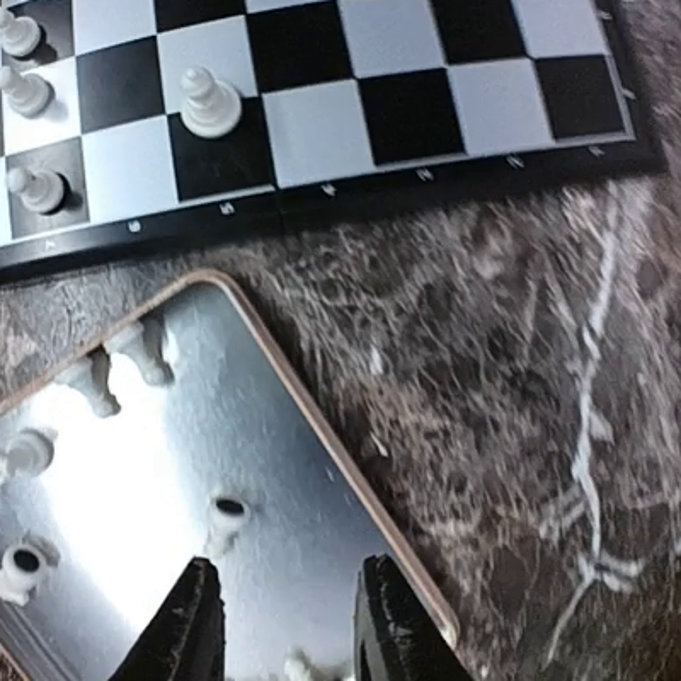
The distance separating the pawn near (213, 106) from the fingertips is 14.0 centimeters.
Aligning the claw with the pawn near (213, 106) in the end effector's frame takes 2.4 centimeters left and 6.2 centimeters up.
